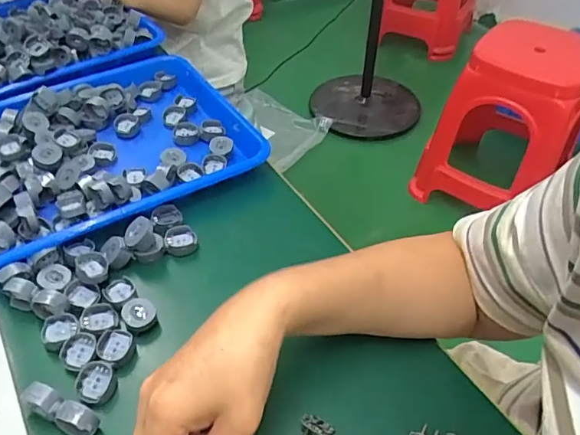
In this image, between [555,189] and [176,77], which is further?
[176,77]

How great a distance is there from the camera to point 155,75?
0.624 metres

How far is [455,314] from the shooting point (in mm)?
399

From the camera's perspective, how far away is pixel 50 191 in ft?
1.586

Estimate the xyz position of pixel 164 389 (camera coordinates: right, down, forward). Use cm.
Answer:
(-7.1, 9.7, 28.4)

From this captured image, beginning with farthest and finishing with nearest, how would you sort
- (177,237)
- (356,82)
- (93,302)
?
(356,82), (177,237), (93,302)

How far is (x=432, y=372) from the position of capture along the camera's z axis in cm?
39.8

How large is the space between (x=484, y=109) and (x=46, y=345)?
123.8cm

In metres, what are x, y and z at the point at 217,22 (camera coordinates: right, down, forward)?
(-0.126, -0.339, 0.883)

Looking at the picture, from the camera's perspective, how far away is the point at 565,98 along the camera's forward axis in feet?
3.880

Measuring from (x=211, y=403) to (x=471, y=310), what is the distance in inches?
8.73

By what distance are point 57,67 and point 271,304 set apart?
47.1 cm

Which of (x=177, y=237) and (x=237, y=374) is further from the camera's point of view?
(x=177, y=237)

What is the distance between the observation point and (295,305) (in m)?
0.321

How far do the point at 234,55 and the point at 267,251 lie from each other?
0.628 metres

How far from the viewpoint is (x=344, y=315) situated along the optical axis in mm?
355

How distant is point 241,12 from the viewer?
92.6 cm

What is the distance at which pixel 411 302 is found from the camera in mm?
378

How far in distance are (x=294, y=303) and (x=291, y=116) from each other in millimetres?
1470

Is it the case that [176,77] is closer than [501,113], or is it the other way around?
[176,77]

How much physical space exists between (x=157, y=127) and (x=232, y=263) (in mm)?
211

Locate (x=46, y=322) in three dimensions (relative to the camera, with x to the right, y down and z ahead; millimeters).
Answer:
(-193, 83, 393)

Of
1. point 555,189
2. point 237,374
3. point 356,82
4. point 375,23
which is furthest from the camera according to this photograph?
point 356,82
